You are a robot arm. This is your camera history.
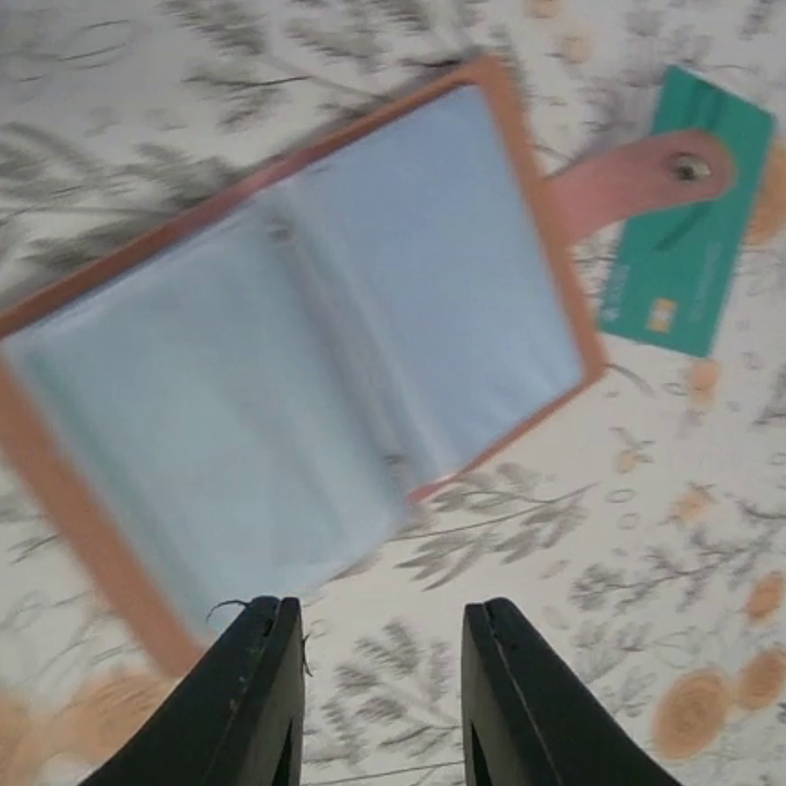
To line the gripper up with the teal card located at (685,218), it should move ten centimetres to the right and zero centimetres up.
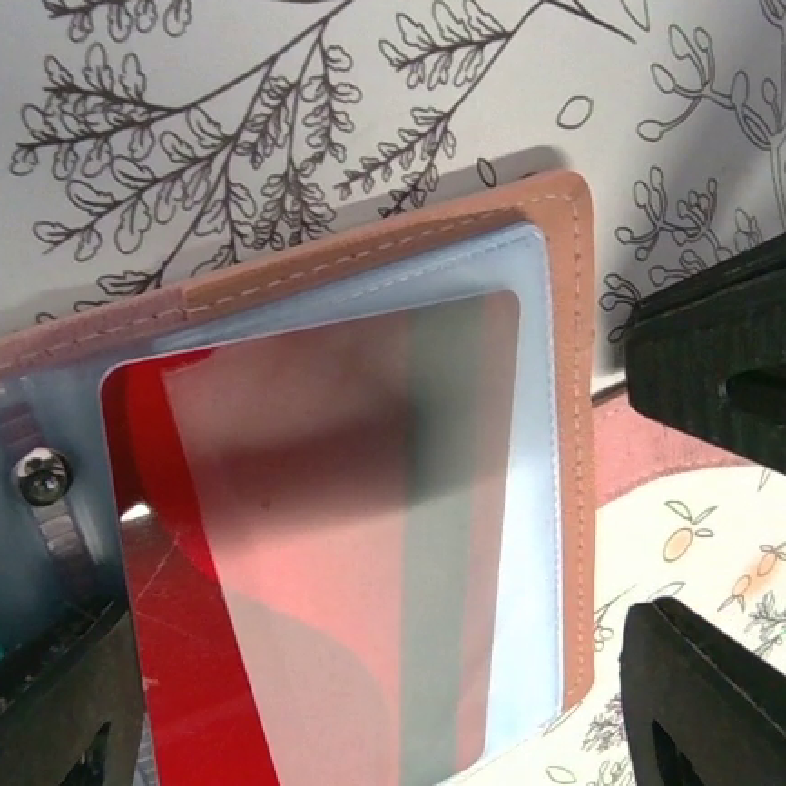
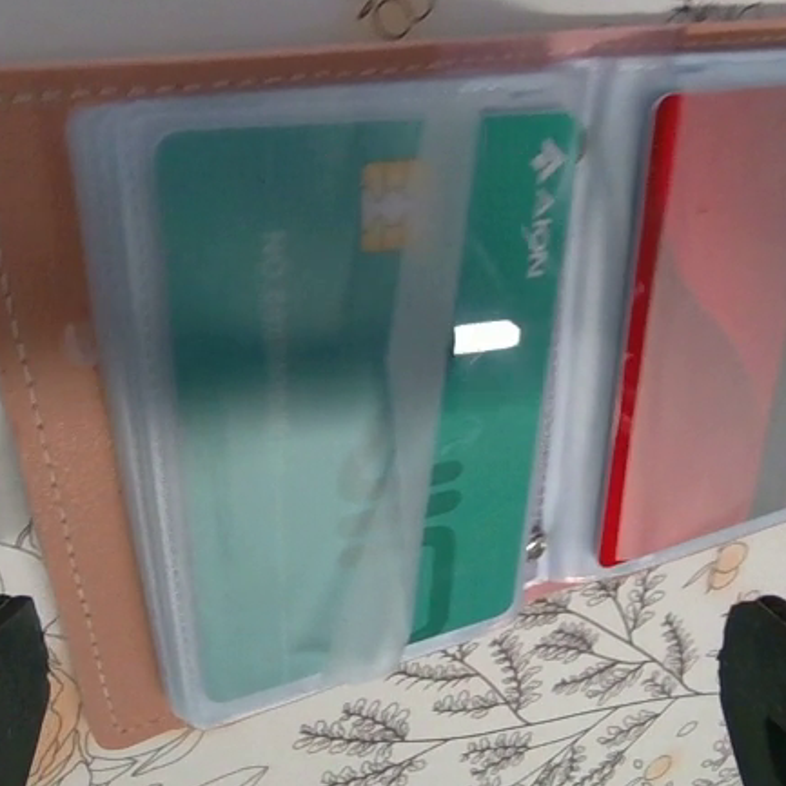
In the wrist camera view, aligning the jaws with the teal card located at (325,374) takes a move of one centimetre to the left and three centimetres up.
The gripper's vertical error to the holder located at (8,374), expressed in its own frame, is three centimetres up.
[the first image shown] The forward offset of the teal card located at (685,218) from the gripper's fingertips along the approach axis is eighteen centimetres.
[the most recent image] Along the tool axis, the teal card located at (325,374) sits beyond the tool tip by two centimetres.
